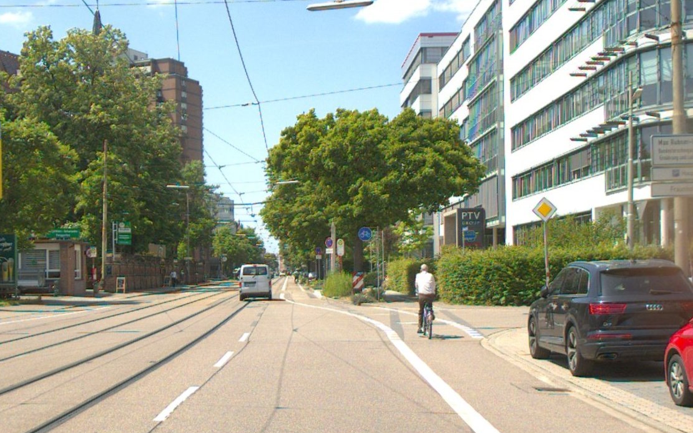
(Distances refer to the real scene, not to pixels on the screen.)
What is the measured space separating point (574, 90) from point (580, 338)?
39774 mm

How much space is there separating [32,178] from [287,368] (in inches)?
1627

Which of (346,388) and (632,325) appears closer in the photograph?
(346,388)

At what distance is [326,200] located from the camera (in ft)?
157

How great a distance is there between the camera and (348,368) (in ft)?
53.4

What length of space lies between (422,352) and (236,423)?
9.70 m

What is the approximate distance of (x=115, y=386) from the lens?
1353 centimetres

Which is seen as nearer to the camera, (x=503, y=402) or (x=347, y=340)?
(x=503, y=402)

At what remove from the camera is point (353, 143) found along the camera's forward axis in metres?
47.0

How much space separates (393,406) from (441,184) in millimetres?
44207

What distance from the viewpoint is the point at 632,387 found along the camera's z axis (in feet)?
45.9

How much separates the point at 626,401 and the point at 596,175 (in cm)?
3833

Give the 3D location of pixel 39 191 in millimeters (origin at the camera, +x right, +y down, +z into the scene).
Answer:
(-16343, -1261, 52917)

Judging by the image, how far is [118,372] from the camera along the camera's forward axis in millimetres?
15255

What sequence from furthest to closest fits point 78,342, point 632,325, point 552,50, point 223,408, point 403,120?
point 552,50
point 403,120
point 78,342
point 632,325
point 223,408

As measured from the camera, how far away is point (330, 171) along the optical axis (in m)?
58.1

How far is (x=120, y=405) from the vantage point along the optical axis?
11.4m

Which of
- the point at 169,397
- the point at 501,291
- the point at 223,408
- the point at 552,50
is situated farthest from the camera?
the point at 552,50

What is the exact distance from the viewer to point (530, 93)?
62.8 meters

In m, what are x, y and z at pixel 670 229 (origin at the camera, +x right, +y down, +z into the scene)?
(13.69, 0.54, 43.64)

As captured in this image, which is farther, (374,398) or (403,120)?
(403,120)

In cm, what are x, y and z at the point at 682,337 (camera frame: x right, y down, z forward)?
(399, 138, 1219)

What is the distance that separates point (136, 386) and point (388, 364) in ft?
16.3
